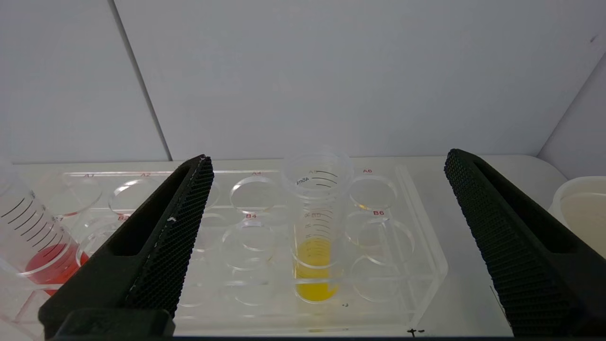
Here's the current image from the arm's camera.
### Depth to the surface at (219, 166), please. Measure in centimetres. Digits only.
31.9

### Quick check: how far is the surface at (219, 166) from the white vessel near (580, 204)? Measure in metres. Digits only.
0.285

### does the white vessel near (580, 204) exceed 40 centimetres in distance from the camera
no

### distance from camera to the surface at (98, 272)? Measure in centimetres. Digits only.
7.1

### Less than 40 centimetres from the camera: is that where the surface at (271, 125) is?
yes

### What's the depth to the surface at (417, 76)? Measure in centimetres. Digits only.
27.2

